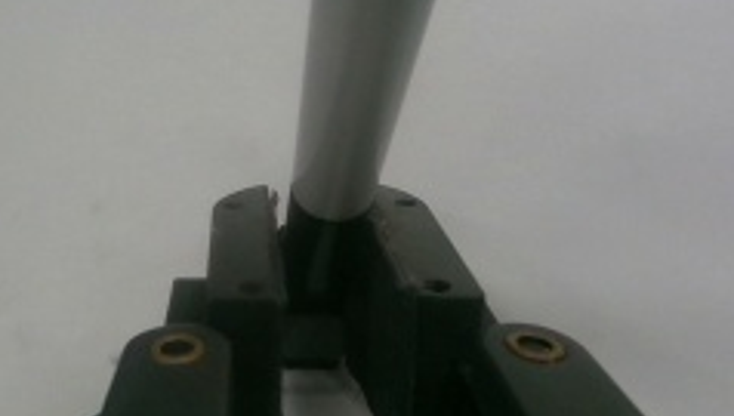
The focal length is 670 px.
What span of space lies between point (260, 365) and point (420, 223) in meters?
0.03

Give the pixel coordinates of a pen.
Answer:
[374, 23]

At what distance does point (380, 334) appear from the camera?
0.09m

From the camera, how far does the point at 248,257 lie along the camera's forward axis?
0.09 m

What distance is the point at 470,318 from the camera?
0.258ft

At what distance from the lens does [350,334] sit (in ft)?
0.34

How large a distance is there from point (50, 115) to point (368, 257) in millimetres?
119

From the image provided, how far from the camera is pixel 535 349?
76 millimetres

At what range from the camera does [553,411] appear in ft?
0.21

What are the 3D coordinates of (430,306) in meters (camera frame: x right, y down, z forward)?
(0.007, 0.011, 0.077)

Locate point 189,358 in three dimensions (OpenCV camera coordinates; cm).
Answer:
(-1.9, 1.6, 6.8)

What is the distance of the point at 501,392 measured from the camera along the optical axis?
69 millimetres

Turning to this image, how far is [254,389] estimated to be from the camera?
7.7 cm
